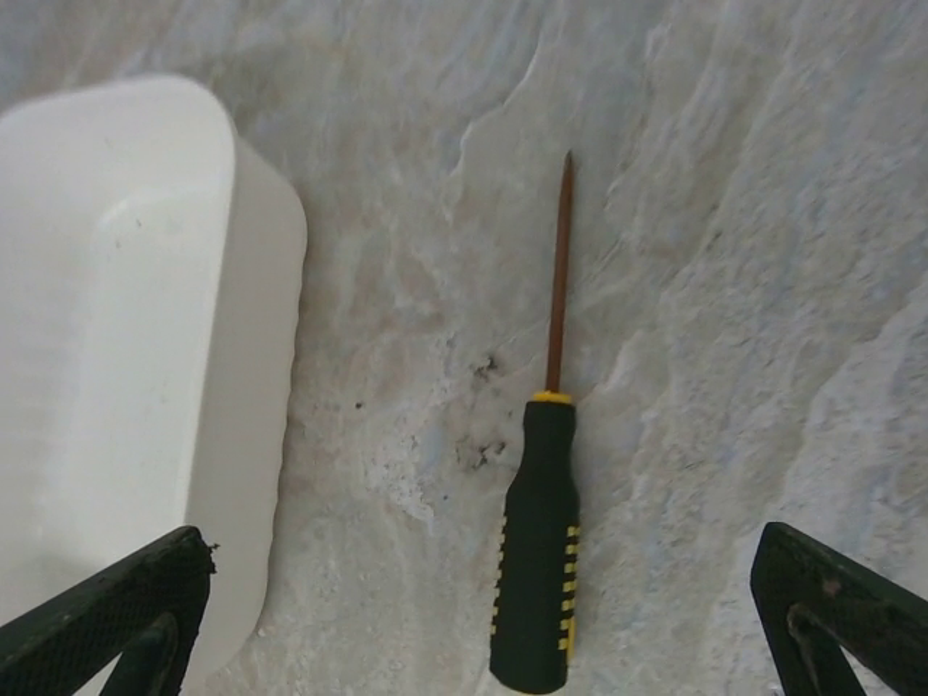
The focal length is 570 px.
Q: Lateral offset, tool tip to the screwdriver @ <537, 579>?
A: 1.8 cm right
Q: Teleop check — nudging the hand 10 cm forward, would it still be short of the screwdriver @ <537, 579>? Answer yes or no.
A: no
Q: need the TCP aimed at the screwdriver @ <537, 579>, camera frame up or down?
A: down
